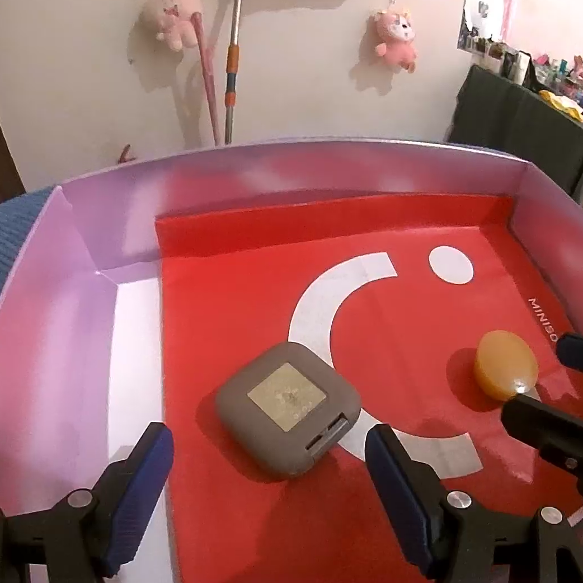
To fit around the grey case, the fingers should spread 4.8 centimeters.
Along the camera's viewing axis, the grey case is 13.0 centimeters out.
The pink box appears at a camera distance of 13.2 centimeters.
